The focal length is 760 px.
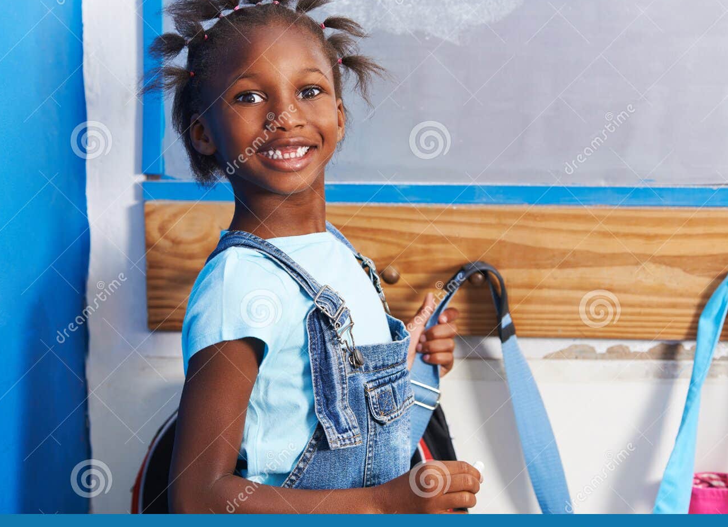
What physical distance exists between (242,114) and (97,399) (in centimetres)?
63

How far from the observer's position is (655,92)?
3.66 ft

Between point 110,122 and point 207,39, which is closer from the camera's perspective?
point 207,39

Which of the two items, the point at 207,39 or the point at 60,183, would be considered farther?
the point at 60,183

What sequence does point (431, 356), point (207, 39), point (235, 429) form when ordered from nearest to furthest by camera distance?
1. point (235, 429)
2. point (207, 39)
3. point (431, 356)

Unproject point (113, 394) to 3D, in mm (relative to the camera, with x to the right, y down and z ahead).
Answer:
(-392, 205, 1184)

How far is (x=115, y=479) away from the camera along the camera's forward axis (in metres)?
1.19

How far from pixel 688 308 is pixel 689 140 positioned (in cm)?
25

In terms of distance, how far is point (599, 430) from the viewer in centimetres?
117

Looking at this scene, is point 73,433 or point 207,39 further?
point 73,433

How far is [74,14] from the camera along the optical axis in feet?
3.56

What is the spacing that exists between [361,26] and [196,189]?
338 mm

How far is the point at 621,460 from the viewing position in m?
1.17

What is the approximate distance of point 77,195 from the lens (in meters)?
1.11

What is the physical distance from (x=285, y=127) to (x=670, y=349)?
717mm

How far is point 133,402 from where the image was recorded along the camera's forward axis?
118 centimetres

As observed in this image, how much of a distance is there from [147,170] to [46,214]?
0.17 metres

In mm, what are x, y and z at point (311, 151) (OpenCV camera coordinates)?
(-55, -118, 796)

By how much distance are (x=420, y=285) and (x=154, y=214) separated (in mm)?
406

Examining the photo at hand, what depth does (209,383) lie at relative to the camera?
673 millimetres

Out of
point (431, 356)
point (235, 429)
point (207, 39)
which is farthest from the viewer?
point (431, 356)

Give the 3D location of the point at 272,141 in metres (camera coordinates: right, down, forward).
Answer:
(-0.09, -0.12, 0.77)

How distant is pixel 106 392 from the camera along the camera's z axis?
118 cm
